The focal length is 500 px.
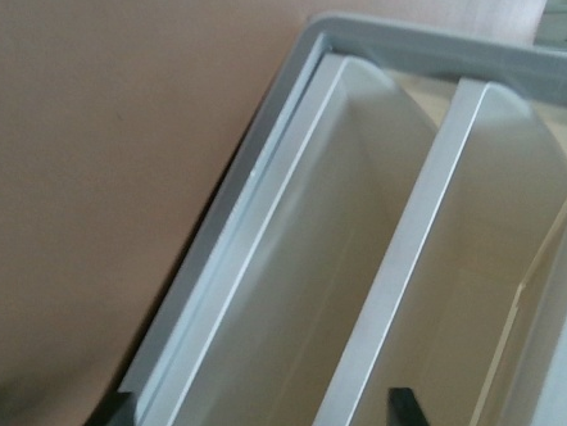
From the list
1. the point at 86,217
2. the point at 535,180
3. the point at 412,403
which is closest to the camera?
the point at 412,403

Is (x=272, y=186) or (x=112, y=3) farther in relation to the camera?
(x=272, y=186)

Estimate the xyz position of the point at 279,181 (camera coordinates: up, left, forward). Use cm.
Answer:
(1.4, 0.2, 21.9)

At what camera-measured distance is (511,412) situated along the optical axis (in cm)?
18.7

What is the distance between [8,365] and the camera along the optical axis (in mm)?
158

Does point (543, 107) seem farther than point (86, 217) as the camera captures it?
Yes

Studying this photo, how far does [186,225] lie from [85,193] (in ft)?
0.193

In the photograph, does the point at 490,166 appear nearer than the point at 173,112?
No

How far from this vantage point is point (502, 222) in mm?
333

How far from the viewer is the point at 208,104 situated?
0.200 meters

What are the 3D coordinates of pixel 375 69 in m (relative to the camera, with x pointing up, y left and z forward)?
(0.067, -0.043, 0.232)

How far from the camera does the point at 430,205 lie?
19.2 cm

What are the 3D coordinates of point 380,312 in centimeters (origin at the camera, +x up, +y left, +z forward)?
(-3.7, -3.6, 18.3)

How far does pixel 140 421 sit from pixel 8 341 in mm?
65

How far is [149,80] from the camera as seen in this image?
6.63 inches

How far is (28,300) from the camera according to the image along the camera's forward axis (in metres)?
0.156

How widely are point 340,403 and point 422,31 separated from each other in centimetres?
15.7

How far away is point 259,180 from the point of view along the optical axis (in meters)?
0.221

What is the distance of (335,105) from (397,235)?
78 millimetres

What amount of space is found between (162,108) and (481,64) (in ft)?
0.427

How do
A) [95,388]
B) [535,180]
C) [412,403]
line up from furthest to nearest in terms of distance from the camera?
[535,180]
[95,388]
[412,403]

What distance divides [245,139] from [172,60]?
6.1 centimetres

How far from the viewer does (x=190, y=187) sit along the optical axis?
0.681ft
